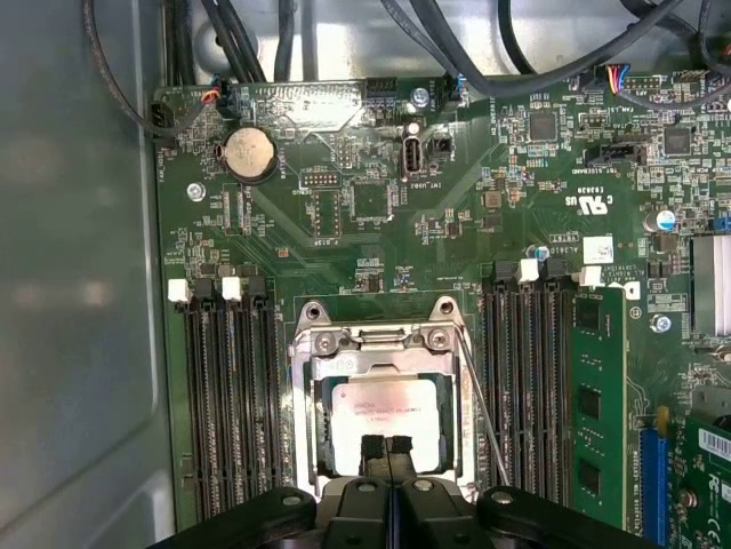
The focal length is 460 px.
In this image, the depth of the cpu cover at pixel (377, 340) is roughly 18.6 centimetres.
In this image, the depth of pixel (613, 170) is roughly 19.2 centimetres.
Looking through the camera, pixel (182, 98) is about 18.7 centimetres away.
The distance from the camera to the green memory module at pixel (596, 395) is 17.1 centimetres.
Of the locking lever at pixel (481, 399) and pixel (521, 510), the more distant from the viewpoint is the locking lever at pixel (481, 399).
